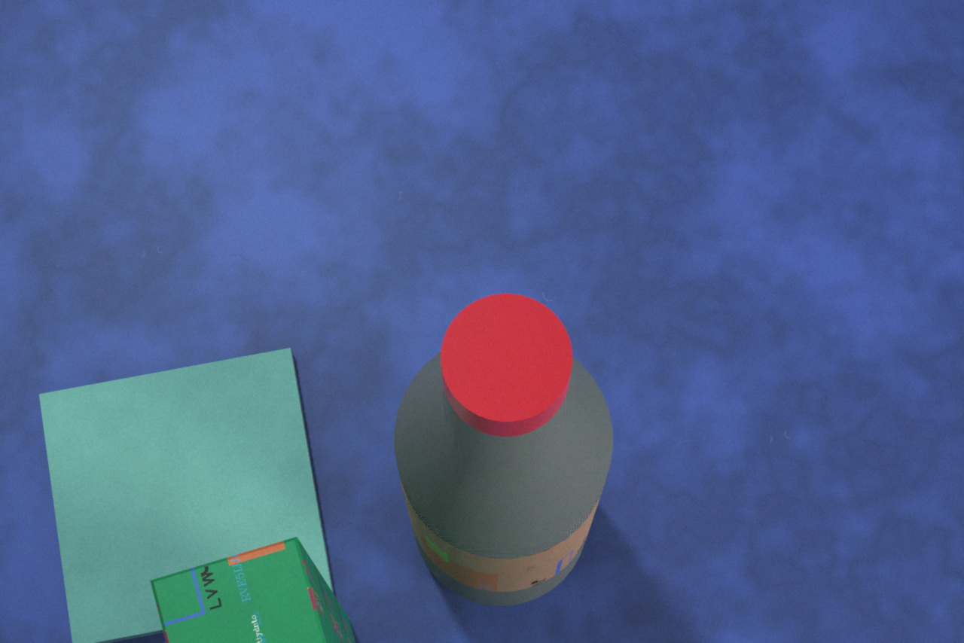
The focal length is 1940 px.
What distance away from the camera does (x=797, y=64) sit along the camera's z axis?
70.5 centimetres

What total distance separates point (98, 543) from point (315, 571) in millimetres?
156

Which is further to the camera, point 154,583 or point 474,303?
point 154,583

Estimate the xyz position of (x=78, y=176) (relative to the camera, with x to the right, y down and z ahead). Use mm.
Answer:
(-145, -52, 695)

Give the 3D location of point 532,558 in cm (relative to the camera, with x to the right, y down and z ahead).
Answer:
(1.4, 6.7, 55.0)

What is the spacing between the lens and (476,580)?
23.47 inches

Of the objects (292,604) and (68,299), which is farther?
(68,299)

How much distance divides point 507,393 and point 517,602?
228mm

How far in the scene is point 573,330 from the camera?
68.0cm

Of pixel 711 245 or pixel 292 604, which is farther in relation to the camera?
pixel 711 245

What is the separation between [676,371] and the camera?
0.676 m

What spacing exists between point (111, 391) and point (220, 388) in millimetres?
37

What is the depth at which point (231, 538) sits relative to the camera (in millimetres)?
654

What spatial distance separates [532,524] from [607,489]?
15.5 cm

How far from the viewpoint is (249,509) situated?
25.85 inches

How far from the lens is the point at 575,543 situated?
57.9cm

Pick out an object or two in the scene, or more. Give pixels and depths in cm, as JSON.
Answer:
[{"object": "tile", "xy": [175, 482], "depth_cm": 65.9}]

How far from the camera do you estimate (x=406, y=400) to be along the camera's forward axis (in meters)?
0.527
